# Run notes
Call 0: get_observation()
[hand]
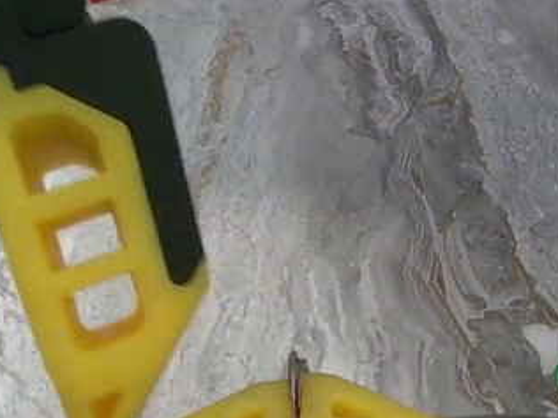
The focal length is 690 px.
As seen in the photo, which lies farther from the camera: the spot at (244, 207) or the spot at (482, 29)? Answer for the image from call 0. spot at (482, 29)
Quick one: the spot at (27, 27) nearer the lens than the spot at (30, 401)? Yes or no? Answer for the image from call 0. yes
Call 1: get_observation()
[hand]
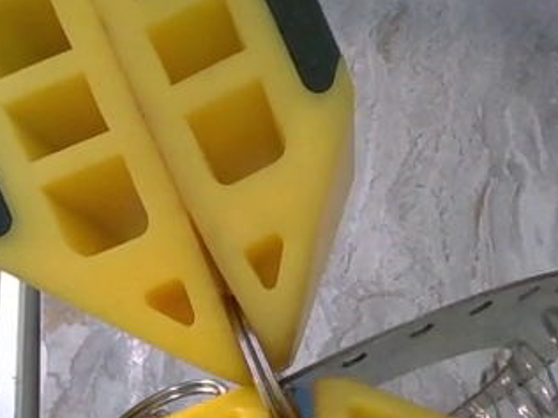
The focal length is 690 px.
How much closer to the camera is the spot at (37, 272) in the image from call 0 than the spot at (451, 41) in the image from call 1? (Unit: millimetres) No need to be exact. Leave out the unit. 212
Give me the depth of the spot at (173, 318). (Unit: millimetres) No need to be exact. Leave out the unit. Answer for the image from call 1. 86
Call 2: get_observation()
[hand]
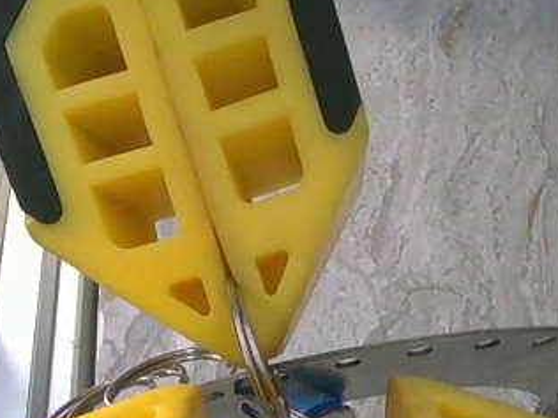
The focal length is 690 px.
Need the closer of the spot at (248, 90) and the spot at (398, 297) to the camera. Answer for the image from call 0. spot at (398, 297)
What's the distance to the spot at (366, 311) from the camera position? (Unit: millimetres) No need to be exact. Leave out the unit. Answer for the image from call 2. 264
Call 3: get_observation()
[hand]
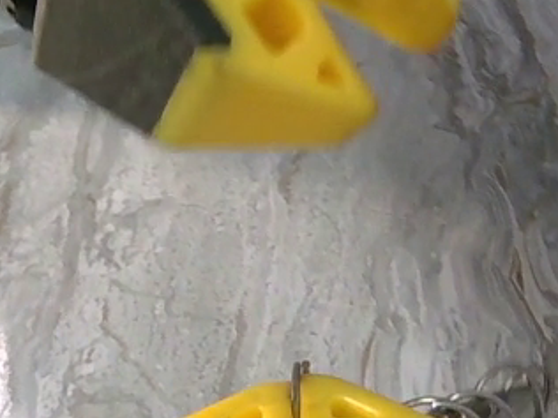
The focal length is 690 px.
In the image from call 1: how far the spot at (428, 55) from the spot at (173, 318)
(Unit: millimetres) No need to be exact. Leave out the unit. 247
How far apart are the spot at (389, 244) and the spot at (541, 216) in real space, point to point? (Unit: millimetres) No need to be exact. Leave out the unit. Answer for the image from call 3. 76
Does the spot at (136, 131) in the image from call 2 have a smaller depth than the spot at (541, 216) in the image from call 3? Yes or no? yes
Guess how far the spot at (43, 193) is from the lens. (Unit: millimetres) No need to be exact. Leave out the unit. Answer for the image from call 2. 98
